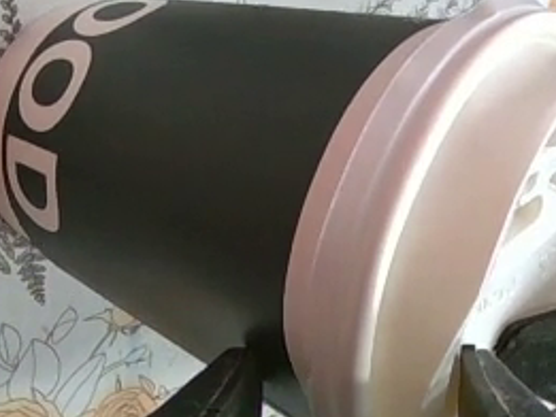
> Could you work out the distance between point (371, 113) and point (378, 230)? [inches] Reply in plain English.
I'd say 0.7 inches.
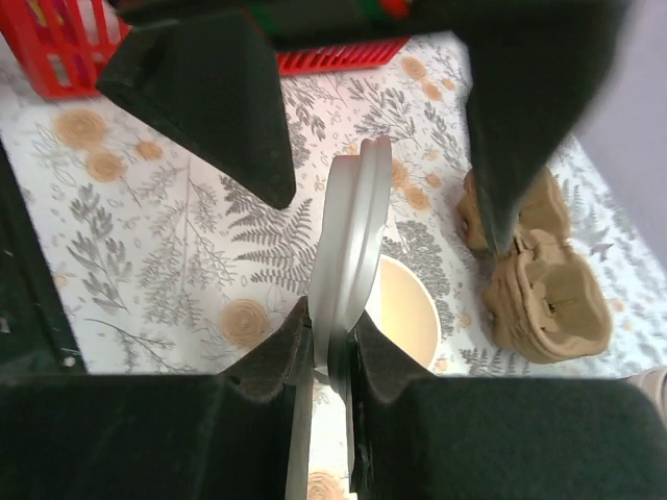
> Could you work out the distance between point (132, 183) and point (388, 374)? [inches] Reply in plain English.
I'd say 13.0 inches.
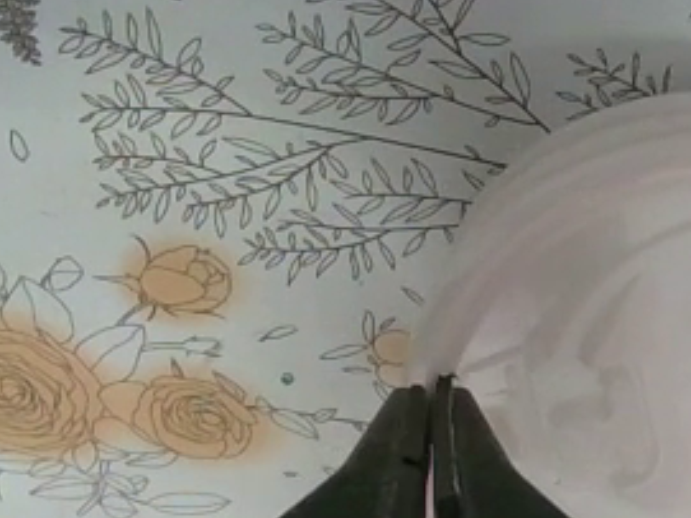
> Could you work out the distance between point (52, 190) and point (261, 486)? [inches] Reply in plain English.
I'd say 3.4 inches.
